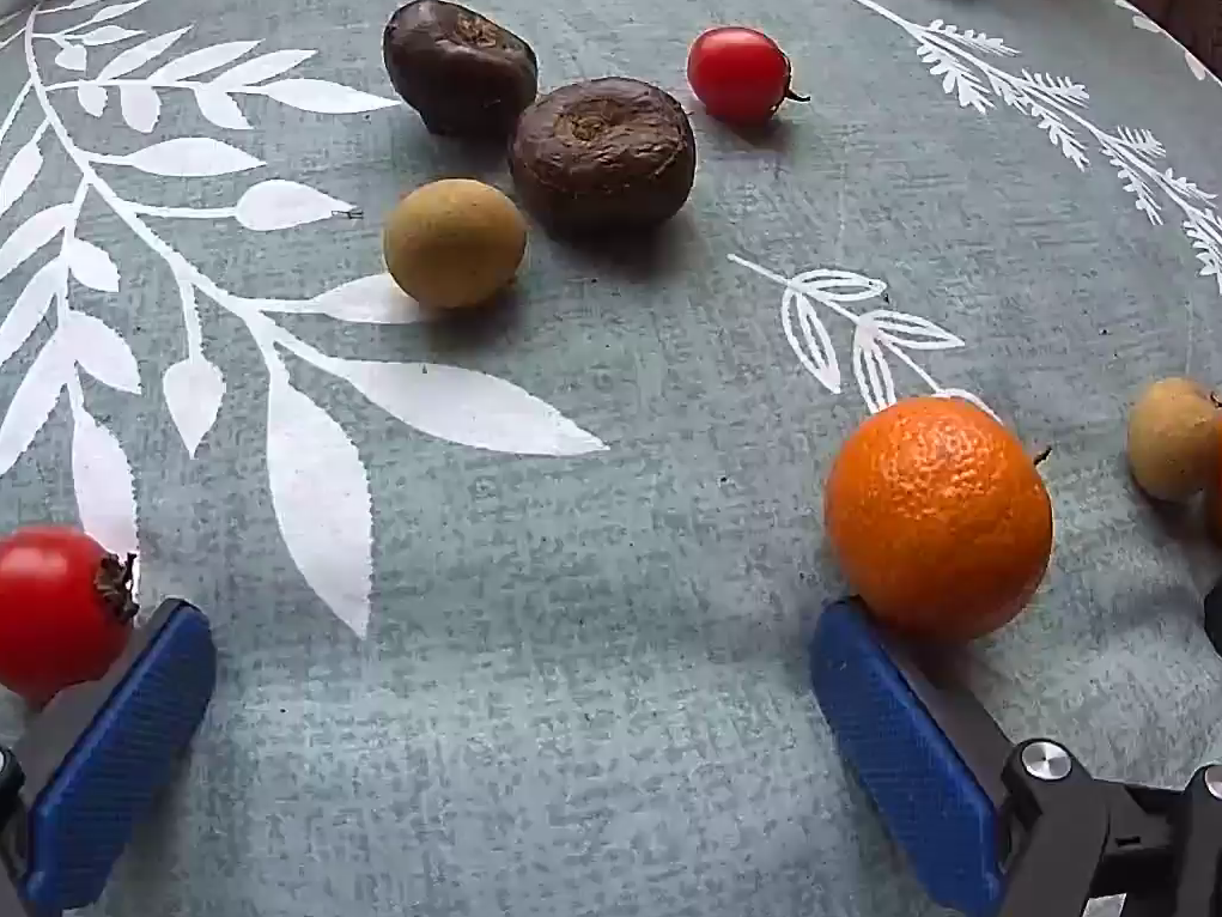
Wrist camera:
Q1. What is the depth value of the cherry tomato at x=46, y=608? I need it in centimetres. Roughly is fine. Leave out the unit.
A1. 9

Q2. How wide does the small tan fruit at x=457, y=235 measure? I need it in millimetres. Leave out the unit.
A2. 27

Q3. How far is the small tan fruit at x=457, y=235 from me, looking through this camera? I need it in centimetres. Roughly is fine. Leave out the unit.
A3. 14

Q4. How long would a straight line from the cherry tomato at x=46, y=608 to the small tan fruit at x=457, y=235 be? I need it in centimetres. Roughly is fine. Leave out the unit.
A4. 10

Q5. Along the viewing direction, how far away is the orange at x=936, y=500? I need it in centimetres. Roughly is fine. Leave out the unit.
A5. 9

